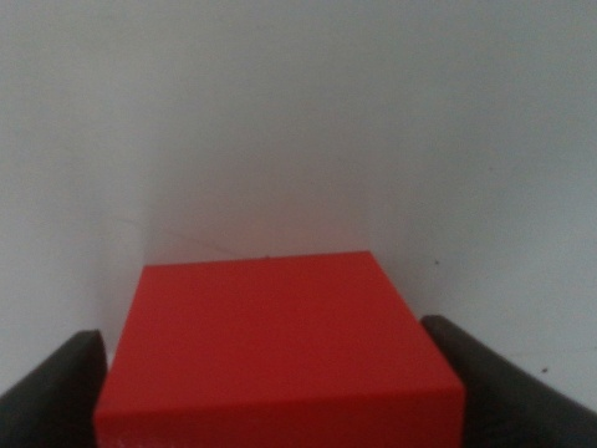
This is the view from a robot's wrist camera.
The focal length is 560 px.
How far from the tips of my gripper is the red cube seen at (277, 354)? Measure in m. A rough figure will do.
0.03 m
